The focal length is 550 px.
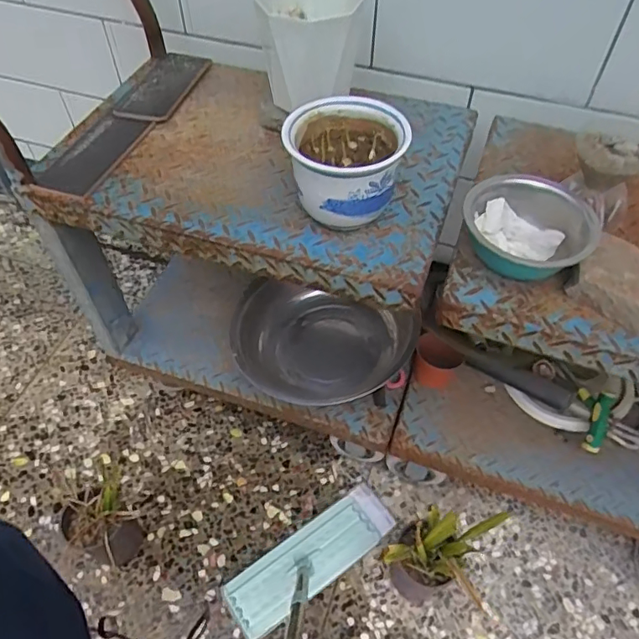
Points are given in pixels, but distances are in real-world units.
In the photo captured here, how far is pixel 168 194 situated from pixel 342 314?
544mm

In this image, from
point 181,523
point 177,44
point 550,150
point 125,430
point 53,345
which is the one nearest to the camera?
point 550,150

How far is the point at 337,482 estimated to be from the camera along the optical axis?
4.105 ft

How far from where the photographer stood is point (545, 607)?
1.10 metres

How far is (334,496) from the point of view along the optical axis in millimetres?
1229

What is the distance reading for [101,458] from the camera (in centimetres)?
128.0

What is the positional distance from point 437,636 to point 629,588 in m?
0.41

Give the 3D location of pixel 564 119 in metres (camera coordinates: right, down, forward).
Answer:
(0.429, -0.350, 0.956)

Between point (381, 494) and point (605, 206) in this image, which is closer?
point (605, 206)

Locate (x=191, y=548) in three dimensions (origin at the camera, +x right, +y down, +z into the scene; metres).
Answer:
(-0.273, 0.488, 1.167)

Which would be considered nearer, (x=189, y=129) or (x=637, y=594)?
(x=189, y=129)

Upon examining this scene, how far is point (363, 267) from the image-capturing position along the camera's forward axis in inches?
28.47

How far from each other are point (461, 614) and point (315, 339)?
0.64m

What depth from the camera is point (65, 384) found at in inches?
54.53

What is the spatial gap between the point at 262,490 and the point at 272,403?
9.97 inches

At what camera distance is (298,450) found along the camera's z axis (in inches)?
51.18

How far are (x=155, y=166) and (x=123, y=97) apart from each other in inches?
7.18

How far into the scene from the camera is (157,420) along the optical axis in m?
1.34

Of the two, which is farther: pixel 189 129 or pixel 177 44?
pixel 177 44

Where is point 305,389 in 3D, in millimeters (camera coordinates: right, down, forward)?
(-29, 145, 1130)

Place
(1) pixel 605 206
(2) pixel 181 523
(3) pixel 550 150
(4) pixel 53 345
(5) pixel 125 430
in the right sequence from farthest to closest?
1. (4) pixel 53 345
2. (5) pixel 125 430
3. (2) pixel 181 523
4. (3) pixel 550 150
5. (1) pixel 605 206

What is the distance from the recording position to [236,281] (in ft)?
4.11

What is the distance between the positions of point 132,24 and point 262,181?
555 mm
